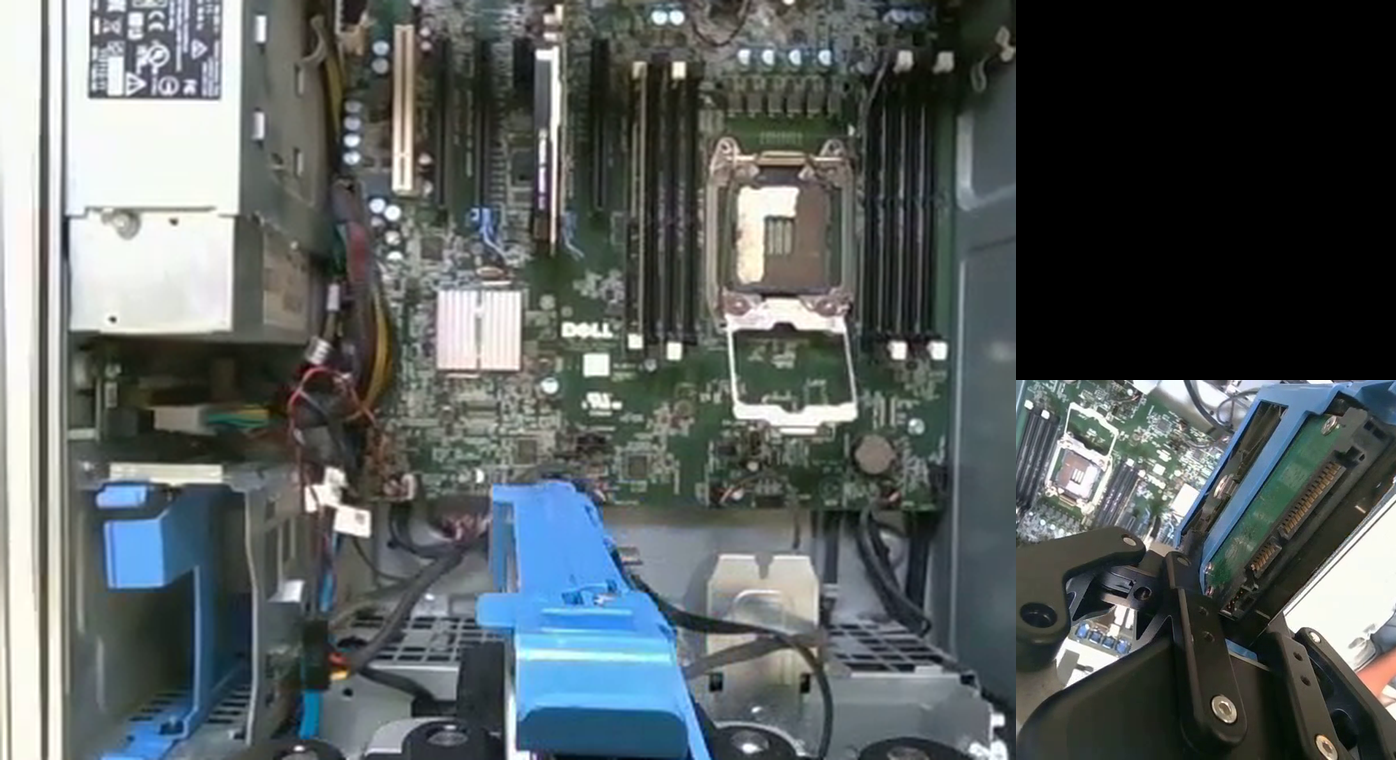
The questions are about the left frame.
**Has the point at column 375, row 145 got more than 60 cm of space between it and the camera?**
no

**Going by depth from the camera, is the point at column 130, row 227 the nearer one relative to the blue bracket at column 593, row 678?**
no

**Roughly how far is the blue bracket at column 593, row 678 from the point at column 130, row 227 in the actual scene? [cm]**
roughly 29.4 cm

